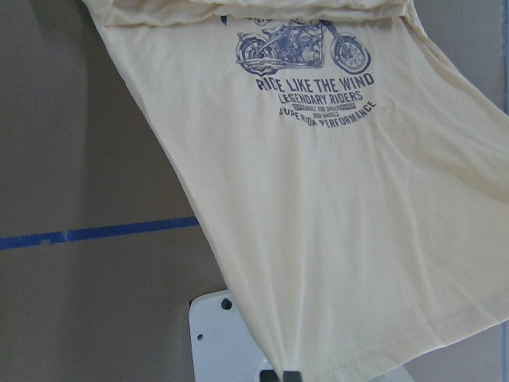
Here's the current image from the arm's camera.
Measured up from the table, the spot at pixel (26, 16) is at 0.0 centimetres.
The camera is 38.1 centimetres above the table.
